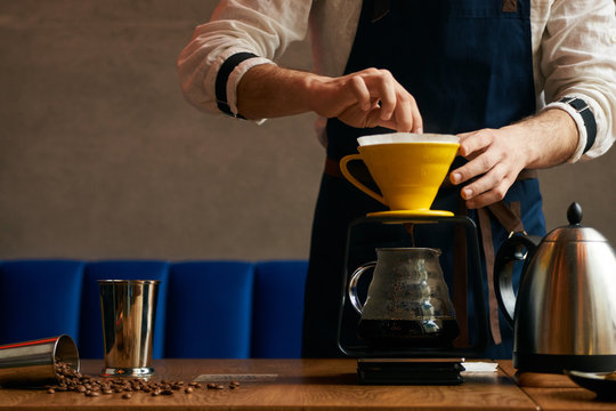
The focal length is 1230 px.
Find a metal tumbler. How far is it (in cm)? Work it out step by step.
Position in the image: (128, 325)
Opposite edges: (127, 376), (129, 280)
Size in pixels = sqrt((129 - 127)^2 + (376 - 280)^2) = 96 px
Real size ≈ 11.5 cm
Distance from the camera = focal length * real size / size in pixels = 1230 * 11.5 / 96 = 147.3 cm
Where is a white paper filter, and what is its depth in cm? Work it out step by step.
Position in the image: (406, 138)
Opposite edges: (357, 139), (459, 138)
Size in pixels = sqrt((459 - 357)^2 + (139 - 138)^2) = 102 px
Real size ≈ 11.4 cm
Distance from the camera = focal length * real size / size in pixels = 1230 * 11.4 / 102 = 137.5 cm
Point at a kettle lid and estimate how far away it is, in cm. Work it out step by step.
Position in the image: (575, 228)
Opposite edges: (551, 231), (606, 239)
Size in pixels = sqrt((606 - 551)^2 + (239 - 231)^2) = 56 px
Real size ≈ 6.2 cm
Distance from the camera = focal length * real size / size in pixels = 1230 * 6.2 / 56 = 136.2 cm
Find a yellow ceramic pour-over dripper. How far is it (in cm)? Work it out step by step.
Position in the image: (405, 170)
Opposite edges: (340, 169), (447, 170)
Size in pixels = sqrt((447 - 340)^2 + (170 - 169)^2) = 107 px
Real size ≈ 12.1 cm
Distance from the camera = focal length * real size / size in pixels = 1230 * 12.1 / 107 = 139.1 cm
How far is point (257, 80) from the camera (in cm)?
169.2
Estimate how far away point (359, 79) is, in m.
1.496
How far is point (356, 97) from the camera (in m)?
1.515
